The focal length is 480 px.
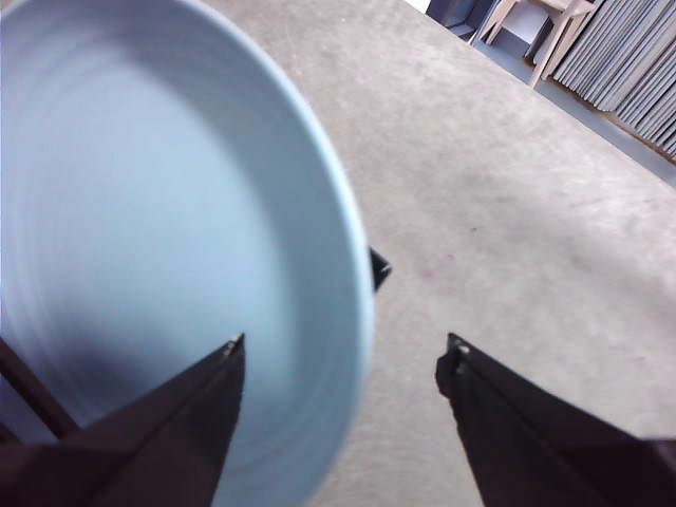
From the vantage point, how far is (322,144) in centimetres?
18.0

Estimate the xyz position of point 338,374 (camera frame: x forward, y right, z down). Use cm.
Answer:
(16.7, -0.3, 4.2)

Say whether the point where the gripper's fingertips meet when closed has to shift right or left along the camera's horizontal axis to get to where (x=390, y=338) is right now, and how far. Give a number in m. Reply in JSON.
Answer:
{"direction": "right", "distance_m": 0.031}

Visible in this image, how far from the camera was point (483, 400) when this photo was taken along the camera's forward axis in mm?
105

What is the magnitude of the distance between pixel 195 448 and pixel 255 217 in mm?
106

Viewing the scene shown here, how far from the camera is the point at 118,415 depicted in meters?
0.09

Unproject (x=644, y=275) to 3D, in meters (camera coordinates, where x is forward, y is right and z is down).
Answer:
(0.505, 0.313, 0.022)

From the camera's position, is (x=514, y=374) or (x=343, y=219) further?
(x=343, y=219)

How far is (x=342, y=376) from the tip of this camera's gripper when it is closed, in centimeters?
3.6

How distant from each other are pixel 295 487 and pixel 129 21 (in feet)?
0.60

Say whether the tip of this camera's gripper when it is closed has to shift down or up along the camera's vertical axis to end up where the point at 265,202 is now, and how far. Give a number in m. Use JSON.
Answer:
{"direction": "up", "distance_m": 0.047}

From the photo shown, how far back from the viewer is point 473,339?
36.2 centimetres

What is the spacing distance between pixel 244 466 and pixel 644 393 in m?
0.35

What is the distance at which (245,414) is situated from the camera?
0.602 feet

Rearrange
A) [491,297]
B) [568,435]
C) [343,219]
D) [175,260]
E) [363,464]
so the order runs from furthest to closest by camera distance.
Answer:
[491,297] → [363,464] → [175,260] → [343,219] → [568,435]

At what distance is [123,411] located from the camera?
0.295 ft

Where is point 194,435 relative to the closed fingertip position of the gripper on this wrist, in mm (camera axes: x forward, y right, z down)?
(-34, -31, 10)

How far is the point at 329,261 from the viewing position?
0.579ft

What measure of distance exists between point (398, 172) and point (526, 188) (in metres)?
0.16

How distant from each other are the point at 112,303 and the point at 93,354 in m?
0.02

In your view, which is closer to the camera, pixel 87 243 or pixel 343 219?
pixel 343 219

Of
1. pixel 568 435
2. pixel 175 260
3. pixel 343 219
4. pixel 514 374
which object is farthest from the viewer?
pixel 175 260

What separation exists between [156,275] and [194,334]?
0.03 metres

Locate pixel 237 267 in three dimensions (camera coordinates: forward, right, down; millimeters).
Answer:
(193, -44, 5)

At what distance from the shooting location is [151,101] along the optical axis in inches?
7.67

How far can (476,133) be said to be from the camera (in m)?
0.57

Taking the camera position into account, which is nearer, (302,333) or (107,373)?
(302,333)
